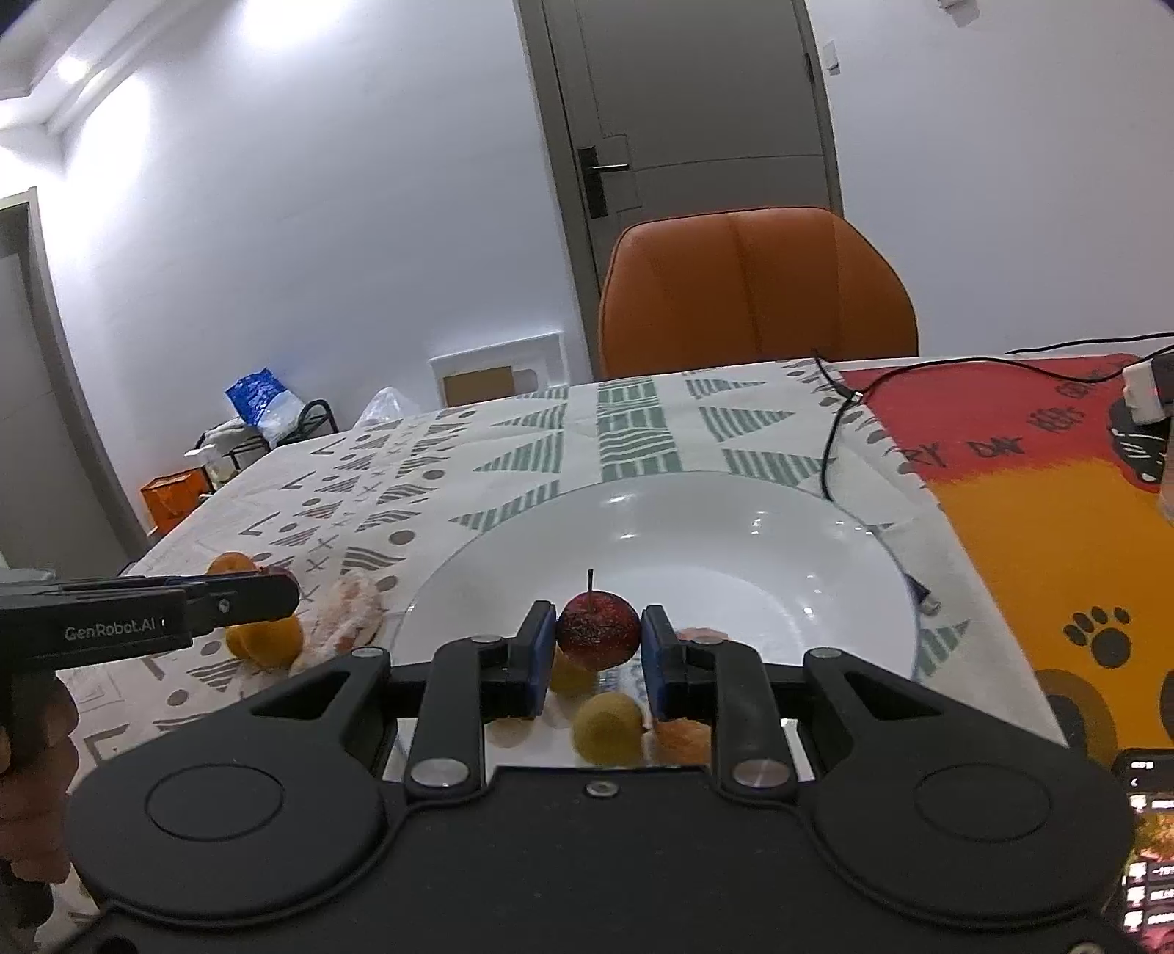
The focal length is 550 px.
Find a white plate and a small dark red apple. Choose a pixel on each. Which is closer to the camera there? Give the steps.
White plate: pixel (768, 564), depth ≈ 24.5 cm
Small dark red apple: pixel (596, 630), depth ≈ 12.4 cm
Comparison: 12.4 < 24.5
Closer to the camera: small dark red apple
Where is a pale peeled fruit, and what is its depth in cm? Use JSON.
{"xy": [609, 723], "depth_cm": 17.1}
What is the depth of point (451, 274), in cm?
164.9
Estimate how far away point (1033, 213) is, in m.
0.617
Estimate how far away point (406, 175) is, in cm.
149.2
